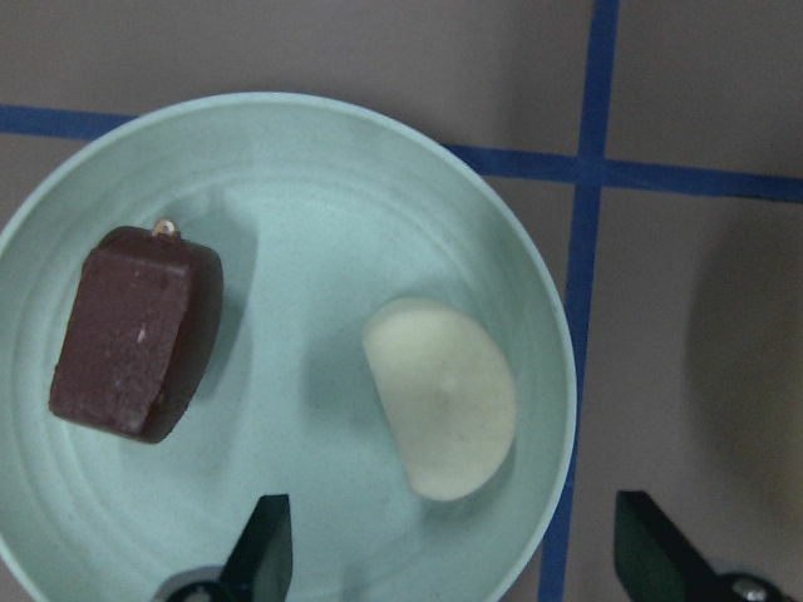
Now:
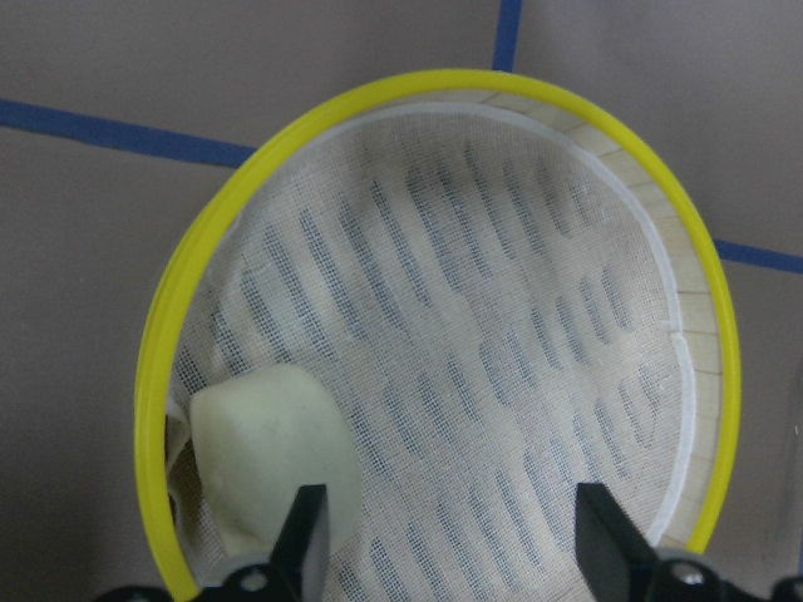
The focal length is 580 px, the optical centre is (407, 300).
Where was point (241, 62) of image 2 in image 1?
out of view
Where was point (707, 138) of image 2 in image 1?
out of view
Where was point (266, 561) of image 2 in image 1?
on the gripper
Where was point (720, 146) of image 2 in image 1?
out of view
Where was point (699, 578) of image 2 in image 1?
on the gripper
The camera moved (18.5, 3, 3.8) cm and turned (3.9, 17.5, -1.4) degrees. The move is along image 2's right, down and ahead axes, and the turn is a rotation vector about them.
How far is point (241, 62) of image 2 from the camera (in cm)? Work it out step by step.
Match in image 1: out of view, so can't triangulate
Depth ≈ 22.9 cm
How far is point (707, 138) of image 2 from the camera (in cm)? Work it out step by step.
Match in image 1: out of view, so can't triangulate
Depth ≈ 31.2 cm
